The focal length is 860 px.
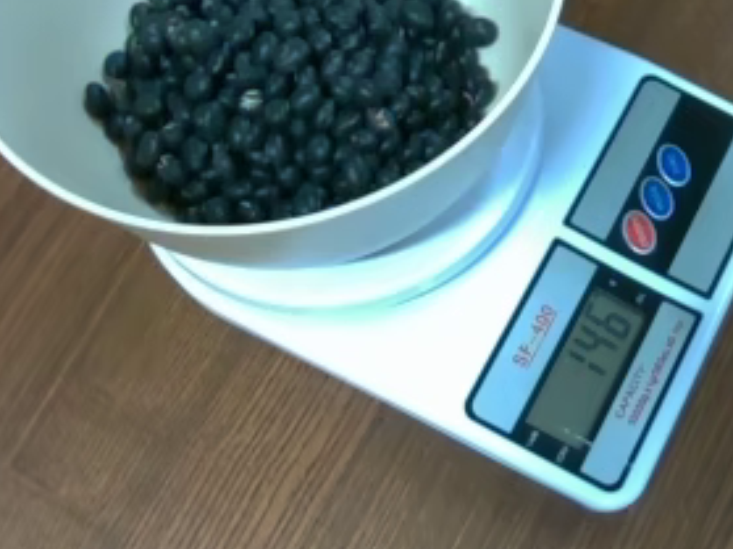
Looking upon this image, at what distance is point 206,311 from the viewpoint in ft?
1.048

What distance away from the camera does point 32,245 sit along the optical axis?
0.341 meters

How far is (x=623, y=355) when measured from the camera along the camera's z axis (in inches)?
10.63

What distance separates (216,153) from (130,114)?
0.125 ft

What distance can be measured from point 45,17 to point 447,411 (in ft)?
0.562

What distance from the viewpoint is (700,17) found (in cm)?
33.4

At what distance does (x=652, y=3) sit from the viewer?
13.36 inches

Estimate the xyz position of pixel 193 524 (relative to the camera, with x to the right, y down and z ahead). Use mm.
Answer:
(-57, 84, 291)

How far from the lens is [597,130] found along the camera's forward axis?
0.296 metres

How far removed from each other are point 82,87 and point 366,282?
0.362ft

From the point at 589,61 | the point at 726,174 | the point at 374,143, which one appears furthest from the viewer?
the point at 589,61

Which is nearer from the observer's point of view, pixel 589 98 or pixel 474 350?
pixel 474 350

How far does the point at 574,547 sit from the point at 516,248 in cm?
10.1

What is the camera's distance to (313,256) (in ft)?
0.777

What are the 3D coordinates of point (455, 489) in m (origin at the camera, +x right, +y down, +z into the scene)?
(0.030, 0.072, 0.280)

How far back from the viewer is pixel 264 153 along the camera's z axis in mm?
269

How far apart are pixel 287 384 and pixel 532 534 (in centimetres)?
9.9

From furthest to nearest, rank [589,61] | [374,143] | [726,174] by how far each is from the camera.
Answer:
[589,61] > [726,174] > [374,143]

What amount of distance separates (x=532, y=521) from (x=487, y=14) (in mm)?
170

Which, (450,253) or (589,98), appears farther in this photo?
(589,98)

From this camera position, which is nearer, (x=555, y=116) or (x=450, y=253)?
(x=450, y=253)

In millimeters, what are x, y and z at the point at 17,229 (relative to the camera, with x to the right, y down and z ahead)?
(-128, -16, 345)

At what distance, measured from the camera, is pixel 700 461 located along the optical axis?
269 millimetres
